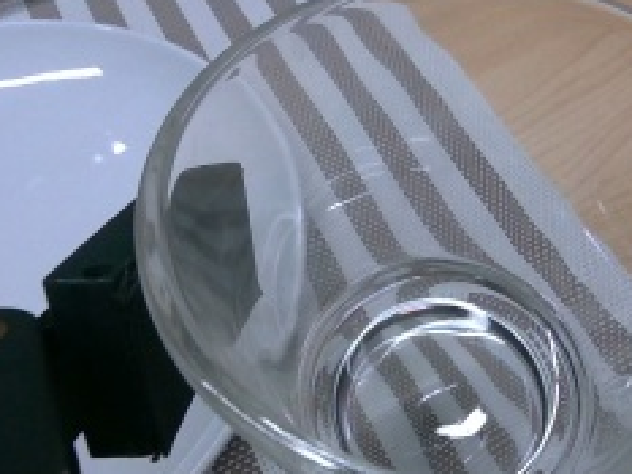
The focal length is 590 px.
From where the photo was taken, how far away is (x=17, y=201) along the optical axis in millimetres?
219

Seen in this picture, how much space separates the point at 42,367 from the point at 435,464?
11.2 cm

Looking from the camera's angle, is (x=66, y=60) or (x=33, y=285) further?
(x=66, y=60)

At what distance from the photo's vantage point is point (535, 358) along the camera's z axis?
15.4 centimetres

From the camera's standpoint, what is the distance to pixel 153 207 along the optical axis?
8.0 centimetres

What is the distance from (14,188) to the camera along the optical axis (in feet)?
0.728

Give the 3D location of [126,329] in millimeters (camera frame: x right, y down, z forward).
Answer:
(-23, 12, 79)

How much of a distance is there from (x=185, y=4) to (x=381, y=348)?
0.185 metres

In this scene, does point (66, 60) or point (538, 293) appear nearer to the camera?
point (538, 293)

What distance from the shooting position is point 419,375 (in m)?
0.164

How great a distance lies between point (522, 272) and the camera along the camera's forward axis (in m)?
0.153

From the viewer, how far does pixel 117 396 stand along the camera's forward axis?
0.085 meters

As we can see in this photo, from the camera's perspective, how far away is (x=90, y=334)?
0.081 metres

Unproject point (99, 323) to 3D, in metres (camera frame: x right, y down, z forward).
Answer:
(-0.027, 0.011, 0.080)

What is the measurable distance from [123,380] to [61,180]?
0.157 metres

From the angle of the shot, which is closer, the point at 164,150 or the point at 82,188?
the point at 164,150

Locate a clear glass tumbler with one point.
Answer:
[481, 264]

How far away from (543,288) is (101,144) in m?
0.163
